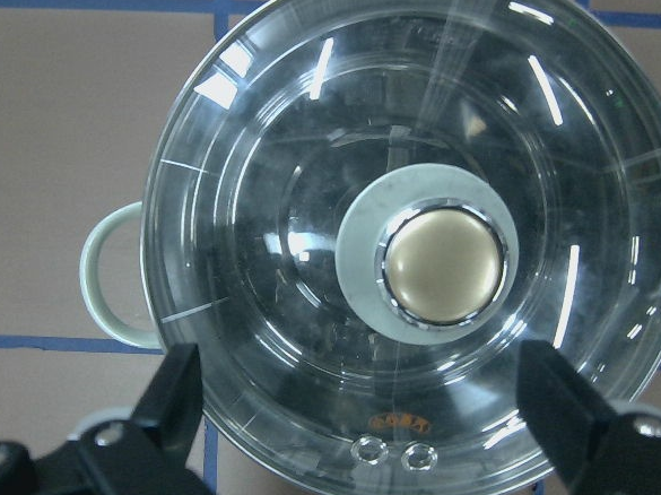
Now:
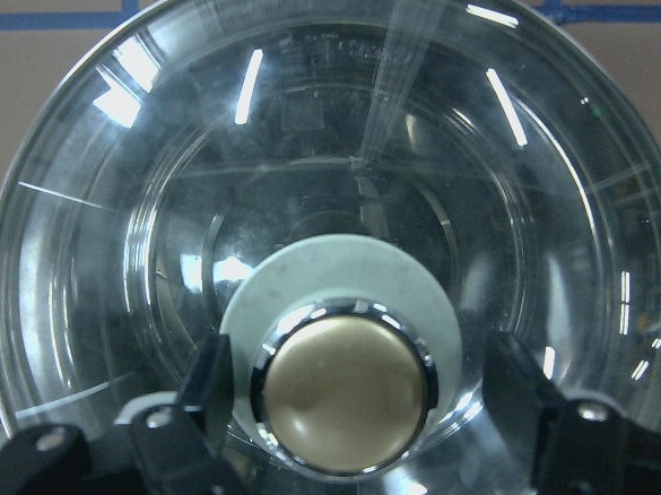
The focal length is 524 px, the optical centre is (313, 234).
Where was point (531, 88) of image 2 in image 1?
[572, 71]
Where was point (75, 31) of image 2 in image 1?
[173, 13]
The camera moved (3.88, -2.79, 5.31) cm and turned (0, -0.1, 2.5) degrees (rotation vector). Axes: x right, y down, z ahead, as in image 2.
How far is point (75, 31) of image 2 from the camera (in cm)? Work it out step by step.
Same point in image 1: (173, 13)
Lens distortion: small
With the camera's turn undone = (173, 13) rotated by (0, 0.1, -2.5) degrees = (164, 19)
Shift in x = 164 − 75 = 89 px
Pixels from centre = 164 − 313 = -149 px
Depth = (focal length × move right − pixels from centre × move ahead) / shift = (524 × 3.88 − (-149) × 5.31) / 89 = (2033.12 − (-791.19)) / 89 = 2824.31 / 89 = 31.7 cm
